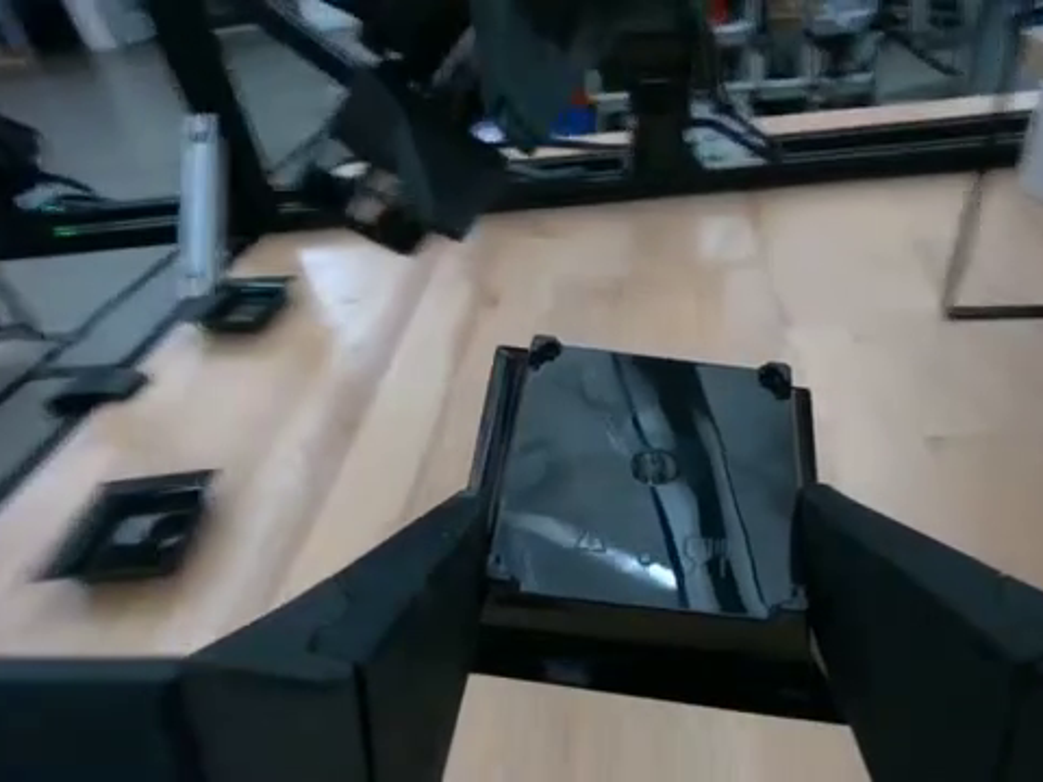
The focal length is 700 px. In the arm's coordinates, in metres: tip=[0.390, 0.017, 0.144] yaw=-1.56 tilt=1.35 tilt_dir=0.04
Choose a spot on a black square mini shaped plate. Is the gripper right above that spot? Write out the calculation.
Black square mini shaped plate: pixel (644, 483)
Going straight down, the gripper lands at: (633, 515)
Error right in the image ≈ 0.003 m
Error up in the image ≈ 0.004 m
Image right, in the arm's axes = (cos(yaw), sin(yaw)) = (cos(-1.56), sin(-1.56)) = (0.011, -1.000)
Image up, in the arm's axes = (-sin(yaw), cos(yaw)) = (1.000, 0.011)
Move = error right × image right + error up × image up = 0.003 × (0.011, -1.000) + 0.004 × (1.000, 0.011) = (0.004, -0.003) m
Target = tip + move = (0.390, 0.017) + (0.004, -0.003) = (0.394, 0.014) m
Distance to move = √(0.004² + (-0.003)²) = 0.005 m
Lined up (within 0.02 m)? 0.005 < 0.02, so yes
